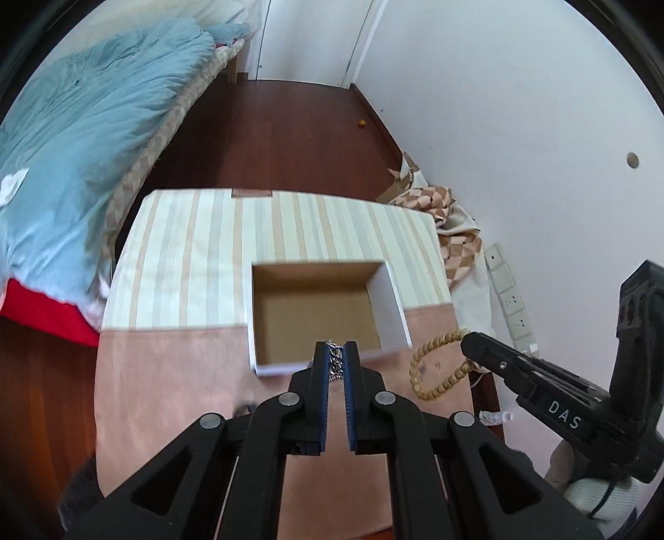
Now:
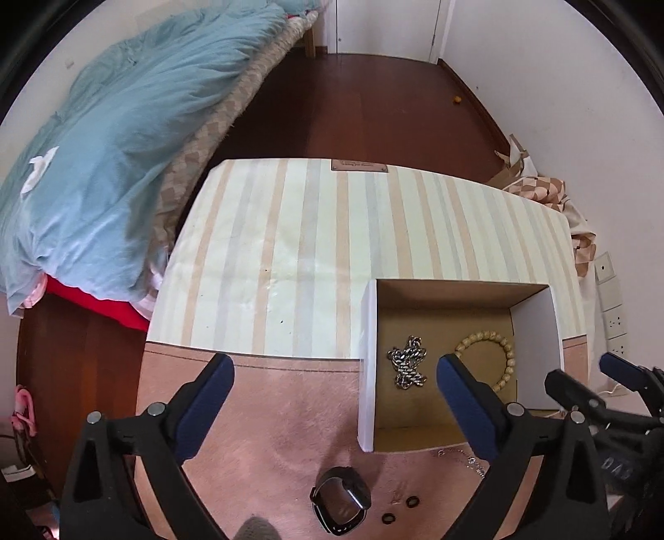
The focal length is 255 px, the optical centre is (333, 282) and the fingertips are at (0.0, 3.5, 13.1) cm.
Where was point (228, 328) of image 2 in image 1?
[162, 312]
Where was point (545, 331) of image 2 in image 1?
[388, 297]
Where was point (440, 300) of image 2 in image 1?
[303, 279]
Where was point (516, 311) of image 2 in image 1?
[368, 286]
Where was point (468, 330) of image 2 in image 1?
[333, 302]
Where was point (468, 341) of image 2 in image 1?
[331, 308]
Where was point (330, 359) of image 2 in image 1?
[231, 325]
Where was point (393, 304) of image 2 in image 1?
[270, 285]
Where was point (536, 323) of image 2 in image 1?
[381, 292]
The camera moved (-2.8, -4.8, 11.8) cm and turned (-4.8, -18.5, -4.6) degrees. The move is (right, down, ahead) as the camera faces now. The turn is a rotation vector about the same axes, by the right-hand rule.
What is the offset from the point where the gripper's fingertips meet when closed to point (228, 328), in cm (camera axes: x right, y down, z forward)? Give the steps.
Match in image 1: (162, 312)
Lens distortion: large, but it mostly cancels out here
Corrected for the turn = (162, 312) rotated by (4.8, 18.5, 4.6) degrees = (263, 279)
Disparity in y = 279 - 328 = -49 px
Pixels from centre = 279 - 282 = -3 px
Depth = (focal length * move down - pixels from centre * move ahead) / disparity = (255 * (-4.8) - (-3) * 11.8) / (-49) = (-1224 - (-35.4)) / (-49) = -1188.6 / (-49) = 24.3 cm
Right of the camera: about -10.8 cm
Down from the camera: about 4.7 cm
From the fingertips = (right, down, depth) - fingertips = (-10.8, 4.7, 24.3) - (0.0, 3.5, 13.1) = (-10.8, 1.2, 11.2) cm
Between the fingers? no
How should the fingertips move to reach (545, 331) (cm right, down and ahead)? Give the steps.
Match in image 1: (388, 297)
Lens distortion: too large to triangulate
Depth by eye: about 17.5 cm
Right of the camera: about 20.0 cm
Down from the camera: about 4.6 cm
From the fingertips = (right, down, depth) - fingertips = (20.0, 4.6, 17.5) - (0.0, 3.5, 13.1) = (20.0, 1.1, 4.4) cm
Between the fingers? no
